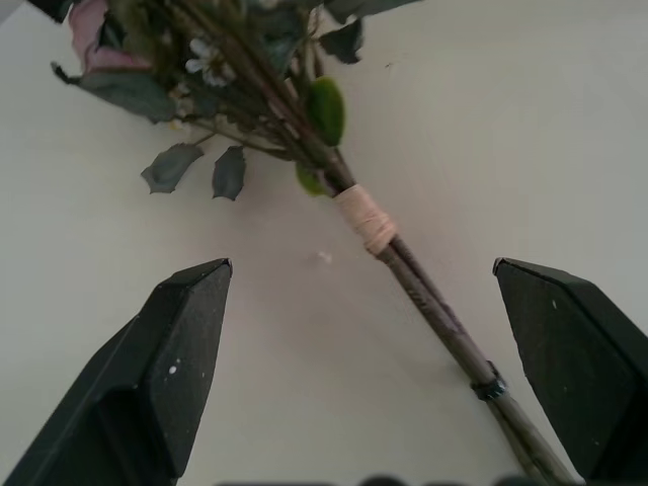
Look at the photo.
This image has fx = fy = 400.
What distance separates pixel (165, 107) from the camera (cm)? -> 16.2cm
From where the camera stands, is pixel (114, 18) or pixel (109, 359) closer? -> Pixel (109, 359)
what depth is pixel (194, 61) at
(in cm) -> 14.7cm
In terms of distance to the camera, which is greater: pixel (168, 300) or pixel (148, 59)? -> Pixel (148, 59)
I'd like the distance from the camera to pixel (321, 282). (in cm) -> 16.6cm
